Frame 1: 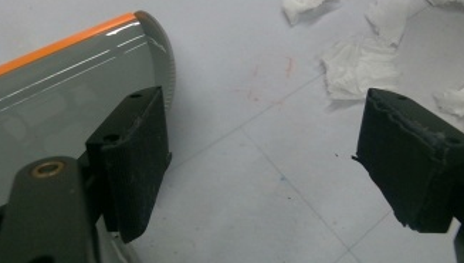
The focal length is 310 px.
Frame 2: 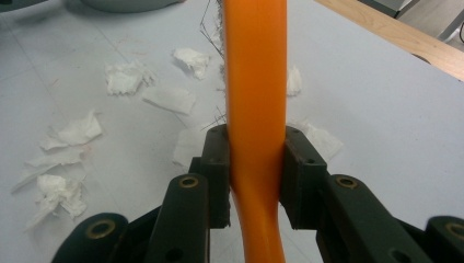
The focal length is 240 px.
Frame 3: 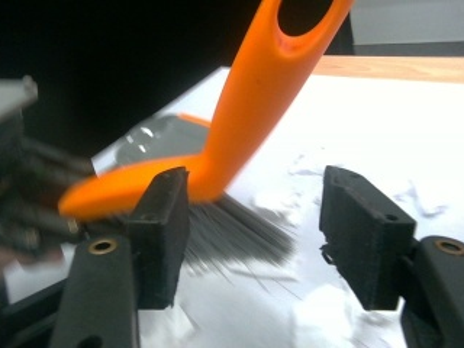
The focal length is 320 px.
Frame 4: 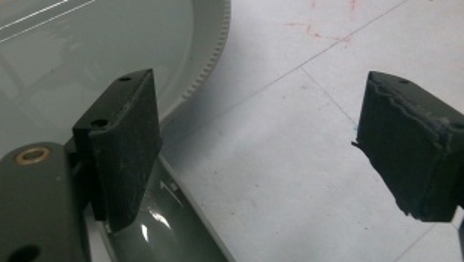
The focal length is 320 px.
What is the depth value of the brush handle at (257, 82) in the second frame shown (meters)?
~0.083 metres

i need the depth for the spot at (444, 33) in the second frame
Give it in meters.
~1.282 metres

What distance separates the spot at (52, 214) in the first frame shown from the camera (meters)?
~0.062 metres

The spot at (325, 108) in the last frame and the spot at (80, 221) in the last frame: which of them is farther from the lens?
the spot at (325, 108) in the last frame

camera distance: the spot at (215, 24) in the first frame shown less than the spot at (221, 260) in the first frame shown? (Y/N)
N

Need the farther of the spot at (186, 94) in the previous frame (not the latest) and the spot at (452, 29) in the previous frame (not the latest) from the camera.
the spot at (452, 29) in the previous frame (not the latest)

